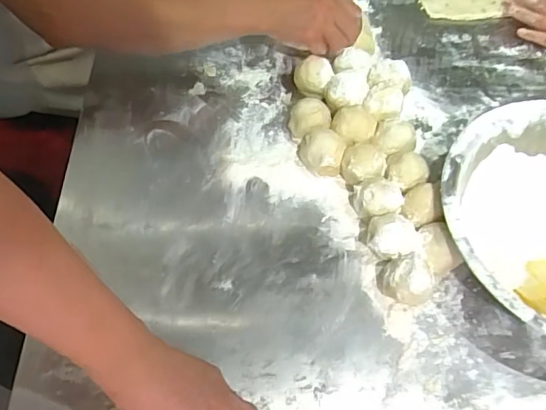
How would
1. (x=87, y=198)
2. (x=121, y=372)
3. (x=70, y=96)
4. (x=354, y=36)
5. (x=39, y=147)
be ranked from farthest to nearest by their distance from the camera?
1. (x=39, y=147)
2. (x=70, y=96)
3. (x=354, y=36)
4. (x=87, y=198)
5. (x=121, y=372)

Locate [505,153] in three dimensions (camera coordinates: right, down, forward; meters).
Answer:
(0.281, -0.063, 0.605)

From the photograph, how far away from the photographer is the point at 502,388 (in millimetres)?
506

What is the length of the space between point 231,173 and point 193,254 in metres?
0.11

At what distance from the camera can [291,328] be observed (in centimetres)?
52.4

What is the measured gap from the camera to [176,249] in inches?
21.98

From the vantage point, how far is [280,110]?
0.66 metres

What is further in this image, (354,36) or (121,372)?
(354,36)

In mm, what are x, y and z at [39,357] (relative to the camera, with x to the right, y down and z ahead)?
(-239, 156, 494)

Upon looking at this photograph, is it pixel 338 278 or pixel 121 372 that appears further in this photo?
pixel 338 278

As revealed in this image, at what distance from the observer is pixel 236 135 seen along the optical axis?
63.5 centimetres

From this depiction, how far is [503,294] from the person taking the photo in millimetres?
467

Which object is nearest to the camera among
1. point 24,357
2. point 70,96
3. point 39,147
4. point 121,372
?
point 121,372

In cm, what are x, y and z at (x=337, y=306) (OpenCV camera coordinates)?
(6.9, 11.0, 53.6)

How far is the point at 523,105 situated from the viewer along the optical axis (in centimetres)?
57.2

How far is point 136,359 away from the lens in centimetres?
37.1

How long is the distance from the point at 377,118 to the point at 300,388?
0.33m

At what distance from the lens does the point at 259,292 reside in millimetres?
538

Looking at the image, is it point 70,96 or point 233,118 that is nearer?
point 233,118

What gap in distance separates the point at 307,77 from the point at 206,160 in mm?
171

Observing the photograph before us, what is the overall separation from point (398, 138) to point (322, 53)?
0.16m

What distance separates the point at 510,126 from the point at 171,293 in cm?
43.0

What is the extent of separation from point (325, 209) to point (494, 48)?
0.38m
